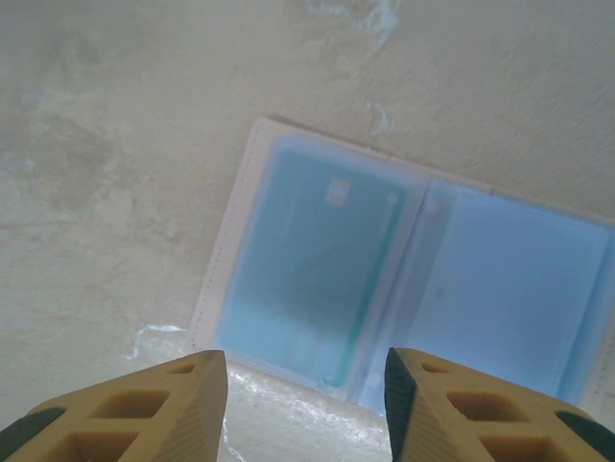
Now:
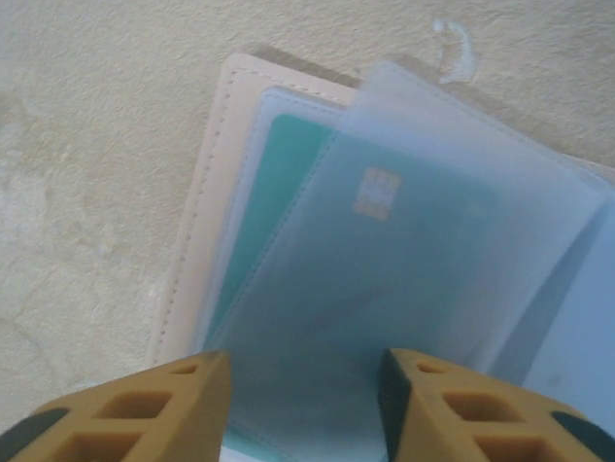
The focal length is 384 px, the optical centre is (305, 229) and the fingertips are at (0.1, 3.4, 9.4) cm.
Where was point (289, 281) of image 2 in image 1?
[289, 242]
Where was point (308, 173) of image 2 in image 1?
[300, 181]
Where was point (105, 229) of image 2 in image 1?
[170, 222]
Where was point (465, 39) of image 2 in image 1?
[383, 111]
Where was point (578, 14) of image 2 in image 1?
[437, 101]
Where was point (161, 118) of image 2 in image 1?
[211, 154]
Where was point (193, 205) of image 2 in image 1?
[233, 202]
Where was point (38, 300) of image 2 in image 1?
[120, 271]
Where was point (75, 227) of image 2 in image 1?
[150, 221]
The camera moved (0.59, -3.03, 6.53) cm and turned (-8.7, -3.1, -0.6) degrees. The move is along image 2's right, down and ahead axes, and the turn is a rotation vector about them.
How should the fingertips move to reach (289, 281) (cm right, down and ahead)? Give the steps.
Match in image 1: (289, 242)
Lens distortion: small
Corrected for the turn = (289, 242) rotated by (8.7, 3.1, 0.6) degrees = (310, 183)
Parallax in y = 183 − 281 = -98 px
Pixels from centre = 183 − 229 = -46 px
Depth = (focal length × move down − pixels from centre × move ahead) / parallax = (384 × (-3.03) − (-46) × 6.53) / (-98) = (-1163.52 − (-300.38)) / (-98) = -863.14 / (-98) = 8.8 cm
Right of the camera = (x − centre x) × depth / focal length = (289 − 305) × 8.8 / 384 = -0.4 cm
Down from the camera = (y − centre y) × depth / focal length = (281 − 229) × 8.8 / 384 = 1.2 cm
From the fingertips = (right, down, depth) − fingertips = (-0.4, 1.2, 8.8) − (0.1, 3.4, 9.4) = (-0.5, -2.2, -0.6) cm
Would the fingertips close on that exact spot? no
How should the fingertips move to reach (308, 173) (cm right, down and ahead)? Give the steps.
Match in image 1: (300, 181)
Lens distortion: small
Corrected for the turn = (300, 181) rotated by (8.7, 3.1, 0.6) degrees = (322, 120)
Parallax in y = 120 − 173 = -53 px
Pixels from centre = 120 − 229 = -109 px
Depth = (focal length × move down − pixels from centre × move ahead) / parallax = (384 × (-3.03) − (-109) × 6.53) / (-53) = (-1163.52 − (-711.77)) / (-53) = -451.75 / (-53) = 8.5 cm
Right of the camera = (x − centre x) × depth / focal length = (308 − 305) × 8.5 / 384 = 0.1 cm
Down from the camera = (y − centre y) × depth / focal length = (173 − 229) × 8.5 / 384 = -1.2 cm
From the fingertips = (right, down, depth) − fingertips = (0.1, -1.2, 8.5) − (0.1, 3.4, 9.4) = (0.0, -4.6, -0.9) cm
Would the fingertips close on that exact spot? no
